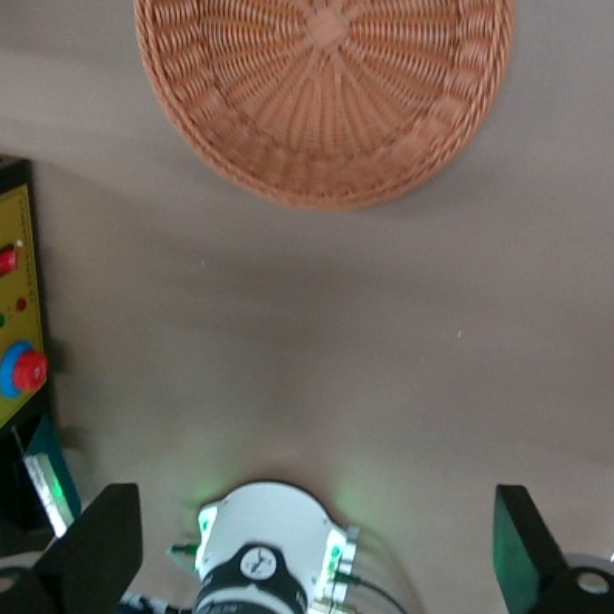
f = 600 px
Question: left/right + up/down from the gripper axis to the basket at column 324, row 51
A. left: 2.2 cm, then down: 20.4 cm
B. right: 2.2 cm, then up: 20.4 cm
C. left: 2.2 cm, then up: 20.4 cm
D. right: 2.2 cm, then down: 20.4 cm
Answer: C

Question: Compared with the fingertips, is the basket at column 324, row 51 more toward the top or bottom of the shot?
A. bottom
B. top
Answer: B

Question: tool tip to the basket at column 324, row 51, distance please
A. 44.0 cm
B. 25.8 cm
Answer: A

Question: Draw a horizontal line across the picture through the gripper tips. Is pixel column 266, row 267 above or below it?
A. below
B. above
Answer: B

